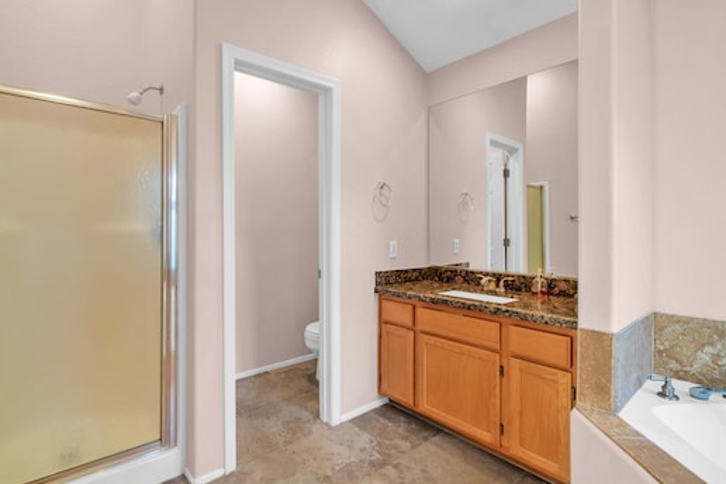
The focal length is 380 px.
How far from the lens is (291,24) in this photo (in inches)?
86.2

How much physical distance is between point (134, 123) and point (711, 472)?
2618 millimetres

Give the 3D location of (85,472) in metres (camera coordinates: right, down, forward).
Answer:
(-1.31, 1.08, 1.72)

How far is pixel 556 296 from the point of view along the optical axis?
2378mm

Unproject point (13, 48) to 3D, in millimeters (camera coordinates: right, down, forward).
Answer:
(-2133, -1179, 2139)

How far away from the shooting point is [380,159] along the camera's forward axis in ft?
8.88

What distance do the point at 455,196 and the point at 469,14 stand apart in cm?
122

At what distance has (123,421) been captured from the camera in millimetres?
1859

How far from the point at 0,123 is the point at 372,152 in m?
1.97

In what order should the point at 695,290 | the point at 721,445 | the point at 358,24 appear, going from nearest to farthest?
1. the point at 721,445
2. the point at 695,290
3. the point at 358,24

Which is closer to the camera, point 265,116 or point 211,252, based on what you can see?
point 211,252

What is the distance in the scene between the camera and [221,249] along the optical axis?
76.0 inches

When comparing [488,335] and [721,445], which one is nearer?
[721,445]

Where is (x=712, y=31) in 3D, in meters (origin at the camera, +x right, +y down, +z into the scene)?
(1.51, -0.92, 1.74)

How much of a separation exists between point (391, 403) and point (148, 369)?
5.50 ft

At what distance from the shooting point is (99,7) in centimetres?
245

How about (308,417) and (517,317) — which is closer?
(517,317)

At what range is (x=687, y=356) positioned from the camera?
185 cm

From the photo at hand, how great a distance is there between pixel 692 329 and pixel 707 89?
1070mm

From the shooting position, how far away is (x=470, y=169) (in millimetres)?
2873

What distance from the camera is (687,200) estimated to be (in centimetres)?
183

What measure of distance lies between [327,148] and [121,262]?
134cm

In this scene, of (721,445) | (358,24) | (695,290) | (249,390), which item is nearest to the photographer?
(721,445)
